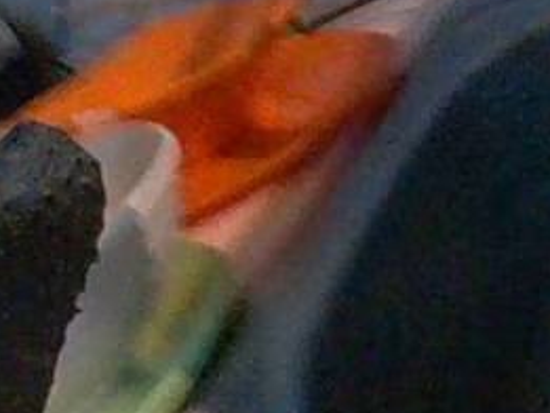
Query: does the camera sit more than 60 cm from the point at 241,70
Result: nope
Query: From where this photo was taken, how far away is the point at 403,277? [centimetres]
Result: 35.2 cm
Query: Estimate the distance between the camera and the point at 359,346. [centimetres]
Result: 31.6 cm
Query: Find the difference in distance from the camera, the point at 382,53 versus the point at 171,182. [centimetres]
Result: 14.6 cm
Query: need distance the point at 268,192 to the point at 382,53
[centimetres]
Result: 10.5 cm
